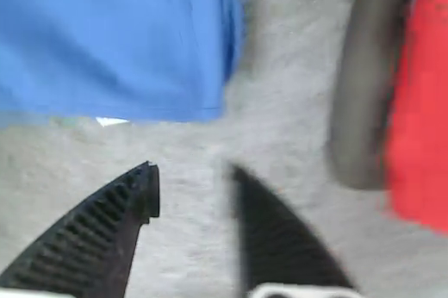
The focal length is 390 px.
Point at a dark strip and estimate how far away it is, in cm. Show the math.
Location: (368, 76)
Edge pixels: (343, 46), (398, 56)
Apparent span = sqrt((398 - 343)^2 + (56 - 46)^2) = 56 px
True span ≈ 2.3 cm
Depth = focal length * true span / apparent span = 390 * 2.3 / 56 = 16.0 cm
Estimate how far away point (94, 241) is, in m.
0.096
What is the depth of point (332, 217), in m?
0.229
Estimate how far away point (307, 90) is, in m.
0.192
